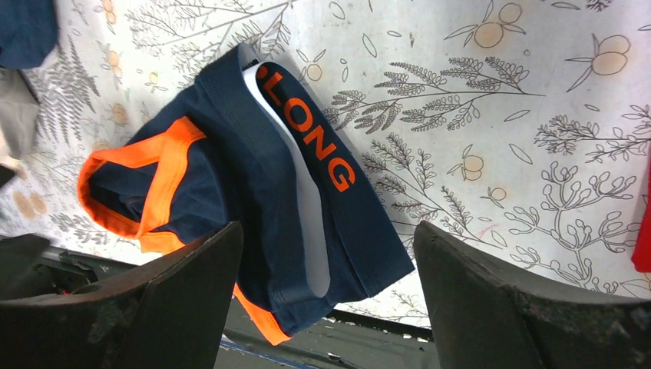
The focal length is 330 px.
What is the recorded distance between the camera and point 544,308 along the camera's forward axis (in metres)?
0.059

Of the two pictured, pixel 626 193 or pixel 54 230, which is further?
pixel 54 230

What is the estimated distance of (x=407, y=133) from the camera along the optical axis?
17.8cm

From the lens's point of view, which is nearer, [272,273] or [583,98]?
[583,98]

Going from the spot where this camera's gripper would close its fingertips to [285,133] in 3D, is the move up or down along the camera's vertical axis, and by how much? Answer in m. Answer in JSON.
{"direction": "up", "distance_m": 0.049}

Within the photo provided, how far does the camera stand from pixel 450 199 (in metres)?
0.182

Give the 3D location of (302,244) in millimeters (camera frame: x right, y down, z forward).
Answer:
(-14, 30, 179)

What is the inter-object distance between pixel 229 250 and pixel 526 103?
0.145m

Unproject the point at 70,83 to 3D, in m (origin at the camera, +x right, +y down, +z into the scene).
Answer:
(-0.224, -0.091, 0.285)

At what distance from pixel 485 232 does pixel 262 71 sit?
15.0 cm

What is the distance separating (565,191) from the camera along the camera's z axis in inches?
6.16

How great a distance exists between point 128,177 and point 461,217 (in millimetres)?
245

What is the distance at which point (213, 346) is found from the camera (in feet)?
0.375

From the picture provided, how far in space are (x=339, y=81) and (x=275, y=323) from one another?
0.186m

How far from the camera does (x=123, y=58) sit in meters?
0.247

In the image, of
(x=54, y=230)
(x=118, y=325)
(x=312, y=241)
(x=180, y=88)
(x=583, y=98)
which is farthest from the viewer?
(x=54, y=230)

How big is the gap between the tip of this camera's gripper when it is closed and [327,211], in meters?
0.043

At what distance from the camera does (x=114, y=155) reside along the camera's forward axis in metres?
0.244

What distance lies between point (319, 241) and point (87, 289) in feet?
0.389

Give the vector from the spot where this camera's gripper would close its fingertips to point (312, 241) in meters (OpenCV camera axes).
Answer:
(-0.008, 0.011, 0.032)

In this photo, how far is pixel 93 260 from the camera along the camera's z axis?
38.7cm

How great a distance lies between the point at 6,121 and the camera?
0.328 m

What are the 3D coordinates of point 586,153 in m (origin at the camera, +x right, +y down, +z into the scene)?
(0.116, -0.016, 0.147)

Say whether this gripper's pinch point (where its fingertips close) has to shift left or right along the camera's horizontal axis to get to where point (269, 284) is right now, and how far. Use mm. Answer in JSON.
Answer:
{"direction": "left", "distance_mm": 34}

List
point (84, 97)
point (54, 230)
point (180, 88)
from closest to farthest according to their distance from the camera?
point (180, 88), point (84, 97), point (54, 230)

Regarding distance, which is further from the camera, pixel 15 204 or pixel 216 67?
pixel 15 204

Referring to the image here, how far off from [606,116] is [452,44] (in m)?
0.072
